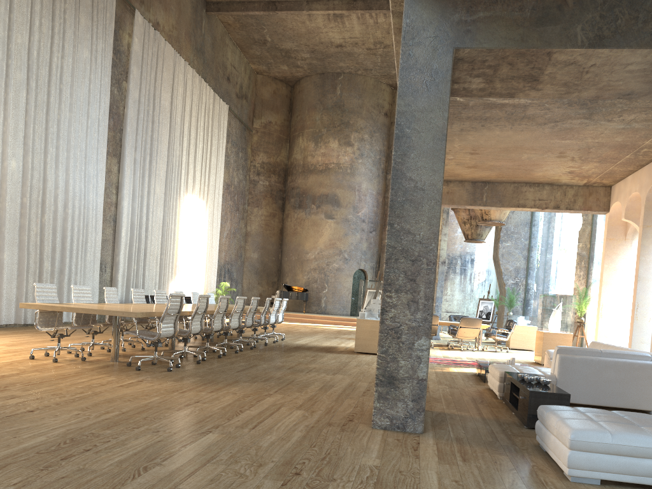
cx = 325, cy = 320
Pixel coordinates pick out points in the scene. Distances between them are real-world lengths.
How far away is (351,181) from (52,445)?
23.8 m

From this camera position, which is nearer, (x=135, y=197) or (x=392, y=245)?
(x=392, y=245)

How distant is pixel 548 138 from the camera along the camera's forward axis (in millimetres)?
8771

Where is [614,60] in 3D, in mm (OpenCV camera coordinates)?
(2410, -2174, 4680)

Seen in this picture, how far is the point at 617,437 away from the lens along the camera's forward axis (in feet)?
12.0

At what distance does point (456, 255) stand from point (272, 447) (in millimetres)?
22521

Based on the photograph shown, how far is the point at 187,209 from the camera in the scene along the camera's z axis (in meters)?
19.8

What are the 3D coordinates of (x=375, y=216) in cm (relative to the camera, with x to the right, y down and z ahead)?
(241, -502, 2701)

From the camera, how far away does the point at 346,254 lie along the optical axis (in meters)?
26.3

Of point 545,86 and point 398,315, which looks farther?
point 545,86

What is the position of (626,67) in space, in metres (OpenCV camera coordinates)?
(2.58, -2.17, 4.81)

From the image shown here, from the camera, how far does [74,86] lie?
1299 cm

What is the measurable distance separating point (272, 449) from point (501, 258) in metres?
15.8

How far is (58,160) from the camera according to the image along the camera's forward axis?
500 inches

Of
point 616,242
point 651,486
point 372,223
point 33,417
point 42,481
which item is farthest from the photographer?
point 372,223

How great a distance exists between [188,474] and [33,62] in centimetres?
1166

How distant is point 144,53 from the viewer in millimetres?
16022

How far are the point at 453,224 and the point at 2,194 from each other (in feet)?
61.5

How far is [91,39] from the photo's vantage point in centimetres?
1358

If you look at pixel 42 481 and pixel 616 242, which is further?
pixel 616 242

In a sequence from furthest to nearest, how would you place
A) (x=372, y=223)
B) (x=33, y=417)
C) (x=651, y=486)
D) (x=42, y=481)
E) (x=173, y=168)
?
1. (x=372, y=223)
2. (x=173, y=168)
3. (x=33, y=417)
4. (x=651, y=486)
5. (x=42, y=481)

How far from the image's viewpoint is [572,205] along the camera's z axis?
464 inches

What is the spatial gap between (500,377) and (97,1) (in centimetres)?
1340
